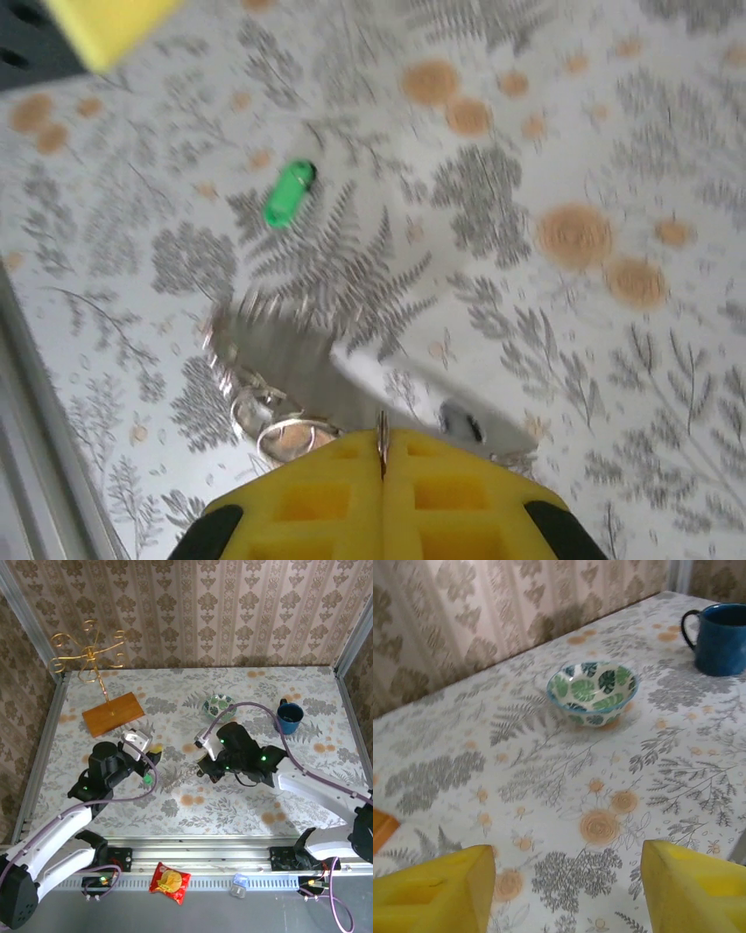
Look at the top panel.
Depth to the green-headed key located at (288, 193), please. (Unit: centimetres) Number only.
29.8
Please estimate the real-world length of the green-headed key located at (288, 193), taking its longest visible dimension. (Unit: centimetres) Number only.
5.0
